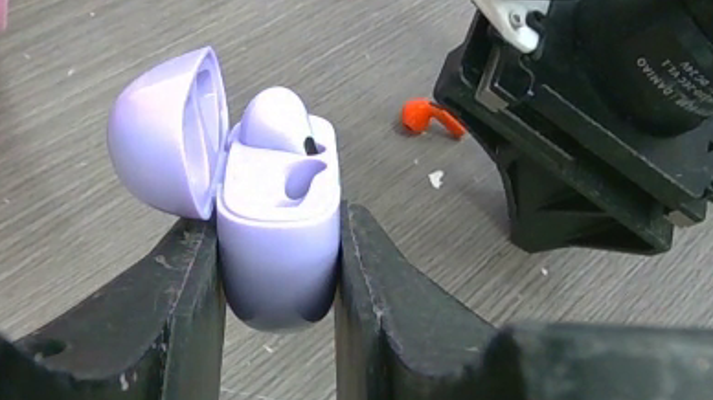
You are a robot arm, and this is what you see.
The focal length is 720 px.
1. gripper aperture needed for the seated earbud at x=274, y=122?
~1.2cm.
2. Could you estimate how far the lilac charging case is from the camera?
~11.3cm.
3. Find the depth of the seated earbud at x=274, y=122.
~13.0cm.
